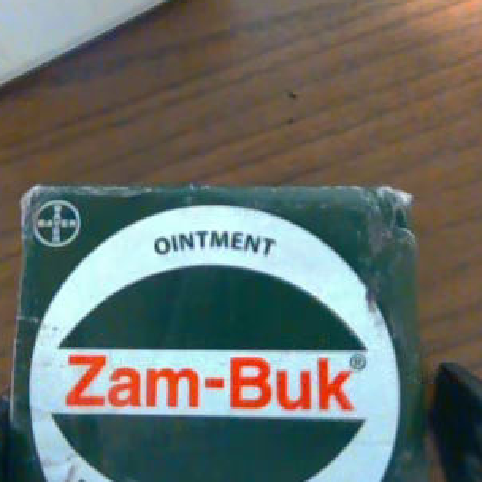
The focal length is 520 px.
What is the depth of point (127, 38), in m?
0.117
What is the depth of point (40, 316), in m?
0.080
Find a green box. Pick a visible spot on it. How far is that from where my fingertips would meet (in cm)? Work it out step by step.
Where the fingertips would meet: pixel (224, 424), depth ≈ 9.5 cm
Green box: pixel (218, 387), depth ≈ 7.7 cm
Ahead = object depth - fingertip depth = 7.7 - 9.5 = -1.8 cm
Right of the fingertips ≈ -0.1 cm
Down from the fingertips ≈ -1.2 cm
Total distance = √(ahead² + right² + down²) = √((-1.8)² + (-0.1)² + (-1.2)²) = 2.2 cm
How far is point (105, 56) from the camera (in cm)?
11.6
